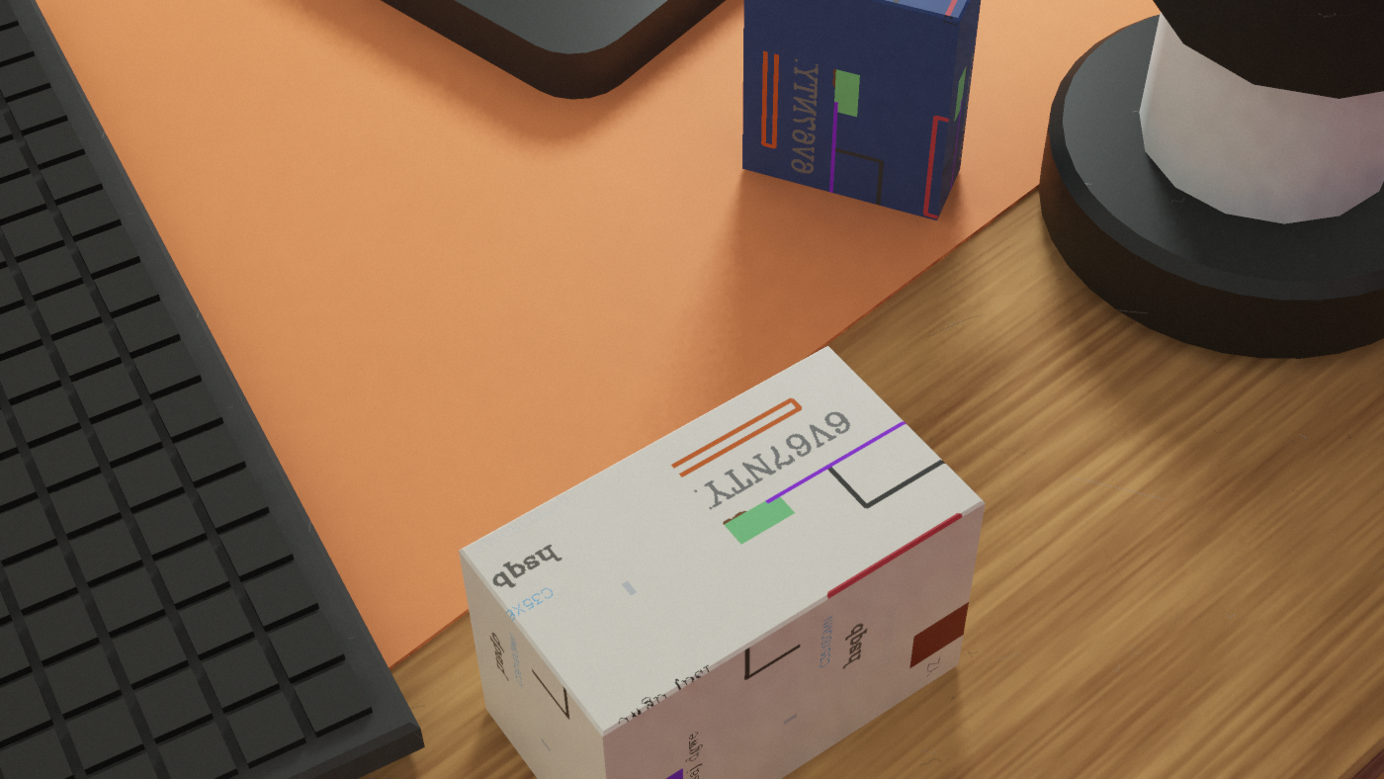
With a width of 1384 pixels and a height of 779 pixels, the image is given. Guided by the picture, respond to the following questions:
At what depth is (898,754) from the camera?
549mm

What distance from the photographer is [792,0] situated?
0.629m

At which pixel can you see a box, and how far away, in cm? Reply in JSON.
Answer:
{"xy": [728, 589], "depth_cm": 49.1}

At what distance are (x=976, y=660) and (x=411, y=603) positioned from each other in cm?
16.1

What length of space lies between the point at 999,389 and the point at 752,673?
0.175 metres

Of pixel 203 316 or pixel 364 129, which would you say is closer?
pixel 203 316

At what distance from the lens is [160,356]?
61.9cm

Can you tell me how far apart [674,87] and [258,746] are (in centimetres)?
29.6

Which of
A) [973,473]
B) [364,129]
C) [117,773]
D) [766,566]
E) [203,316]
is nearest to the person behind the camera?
[766,566]

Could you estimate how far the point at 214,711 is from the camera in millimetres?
542

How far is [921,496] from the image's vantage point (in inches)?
20.03

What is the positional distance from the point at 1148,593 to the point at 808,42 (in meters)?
0.201

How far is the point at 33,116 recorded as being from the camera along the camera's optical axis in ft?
2.263

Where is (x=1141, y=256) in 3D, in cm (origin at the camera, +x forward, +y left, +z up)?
(62.2, -13.8, 4.1)

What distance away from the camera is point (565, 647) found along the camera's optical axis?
18.96 inches

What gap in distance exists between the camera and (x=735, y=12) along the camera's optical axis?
746mm

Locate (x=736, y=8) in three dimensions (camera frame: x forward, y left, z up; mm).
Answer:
(748, -17, 141)

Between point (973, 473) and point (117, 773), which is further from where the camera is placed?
point (973, 473)
